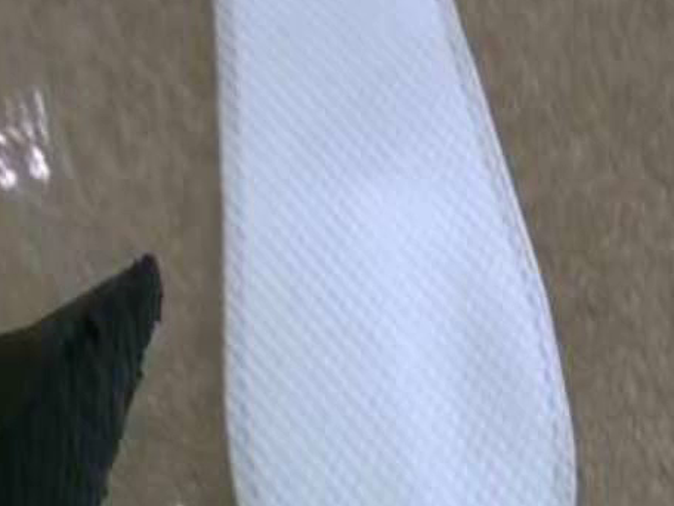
I need to know which of the point at <621, 76> and the point at <645, 503> is farther from the camera. point at <621, 76>
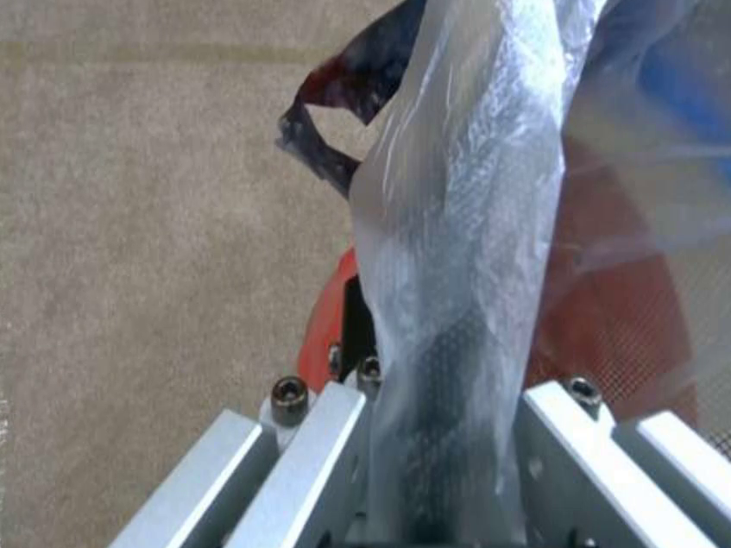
I need to know which of the point at <215, 15> and the point at <545, 449> is farther from the camera. point at <215, 15>
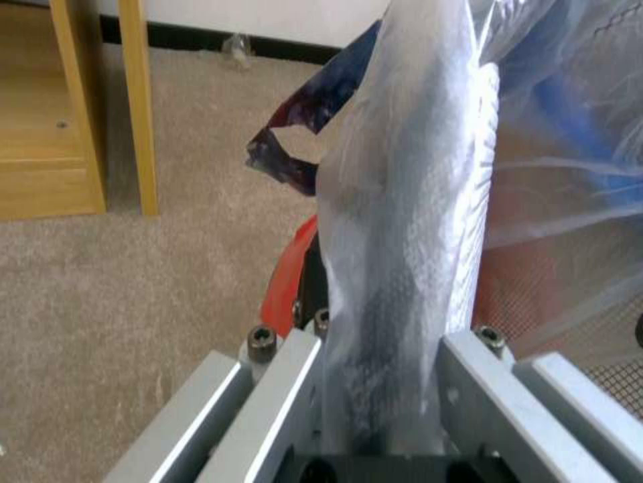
I need to know which of the point at <87, 262> and the point at <278, 51> is farther from the camera. point at <278, 51>
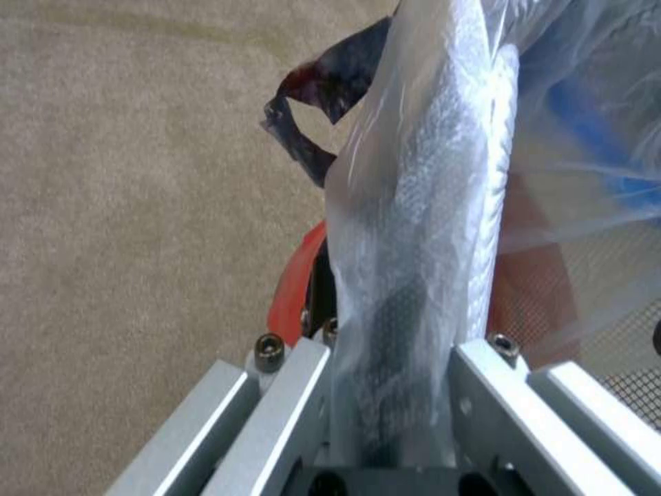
I need to know which of the liner at <421, 207> and the point at <42, 166> is farther from the camera. point at <42, 166>
